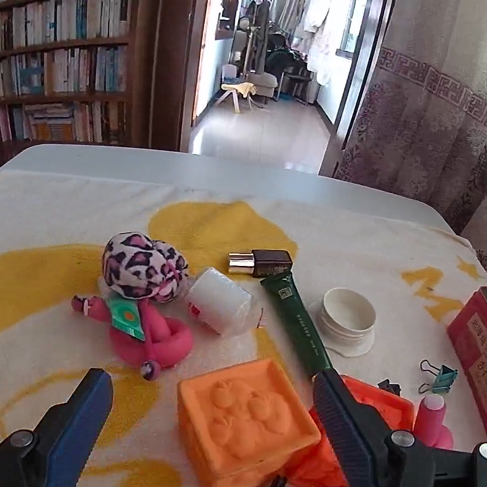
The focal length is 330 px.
Prompt: With fingers that open to 2 centimeters, is the white roll too wide for the gripper to close around it? Format: JSON
Response: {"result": true}

Prompt: Seen from the wrist camera, is moving the orange embossed cube at (245, 421) toward the pink bottle at (434, 421) a move to the right or to the left? Format: JSON
Response: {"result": "right"}

Prompt: Starting at the orange embossed cube at (245, 421) in the picture, would you move down or up to reach the leopard scrunchie? Format: JSON
Response: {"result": "up"}

Prompt: In the camera view, which way is the white roll from the teal binder clip: left or right? Format: JSON
Response: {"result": "left"}

Prompt: To get the pink bottle at (434, 421) over to the leopard scrunchie, would it have to move closer to the camera or farther from the camera? Format: JSON
Response: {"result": "farther"}

